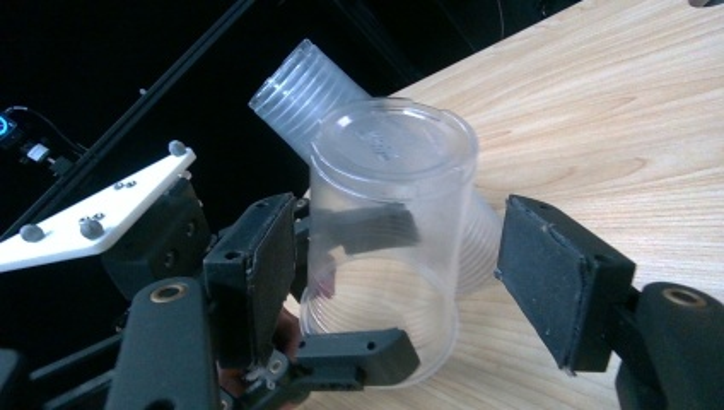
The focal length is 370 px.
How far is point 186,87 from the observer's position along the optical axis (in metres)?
1.12

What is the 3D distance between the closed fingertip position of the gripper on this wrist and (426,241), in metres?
0.02

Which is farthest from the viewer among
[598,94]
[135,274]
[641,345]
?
[598,94]

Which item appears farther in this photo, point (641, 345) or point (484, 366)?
point (484, 366)

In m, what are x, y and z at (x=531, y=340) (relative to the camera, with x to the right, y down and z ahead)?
(0.093, 0.075, 0.202)

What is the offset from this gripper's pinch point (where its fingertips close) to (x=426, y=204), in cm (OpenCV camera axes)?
(1.1, -0.7, 0.2)

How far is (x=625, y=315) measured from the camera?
6.6 cm

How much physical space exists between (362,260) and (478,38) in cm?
158.7

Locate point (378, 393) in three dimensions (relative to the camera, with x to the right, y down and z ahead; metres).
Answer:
(0.012, 0.130, 0.253)

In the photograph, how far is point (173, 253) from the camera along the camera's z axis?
16.5cm

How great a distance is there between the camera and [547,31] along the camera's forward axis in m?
0.41

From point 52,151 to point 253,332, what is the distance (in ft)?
4.17

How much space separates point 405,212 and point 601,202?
173 millimetres

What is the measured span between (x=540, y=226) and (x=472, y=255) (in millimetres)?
160

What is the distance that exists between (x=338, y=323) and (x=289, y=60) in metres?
0.14

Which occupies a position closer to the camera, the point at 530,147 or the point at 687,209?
the point at 687,209

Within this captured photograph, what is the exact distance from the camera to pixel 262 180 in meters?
1.28

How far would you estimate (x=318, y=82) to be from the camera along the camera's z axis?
7.76 inches

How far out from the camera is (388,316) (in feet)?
0.43

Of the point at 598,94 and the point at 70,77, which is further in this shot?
the point at 70,77

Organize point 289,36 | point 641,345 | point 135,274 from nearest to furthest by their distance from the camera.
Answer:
1. point 641,345
2. point 135,274
3. point 289,36

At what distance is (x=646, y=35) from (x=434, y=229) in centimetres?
30.0

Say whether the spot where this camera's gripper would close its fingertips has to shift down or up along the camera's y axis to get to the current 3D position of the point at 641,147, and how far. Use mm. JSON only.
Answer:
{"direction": "up", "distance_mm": 42}

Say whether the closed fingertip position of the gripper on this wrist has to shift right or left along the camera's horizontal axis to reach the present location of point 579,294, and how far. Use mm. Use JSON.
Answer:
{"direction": "right", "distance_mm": 33}

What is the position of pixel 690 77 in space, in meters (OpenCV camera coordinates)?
(0.211, -0.081, 0.236)

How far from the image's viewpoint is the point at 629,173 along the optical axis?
22.4 centimetres

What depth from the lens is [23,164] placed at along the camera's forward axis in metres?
1.00
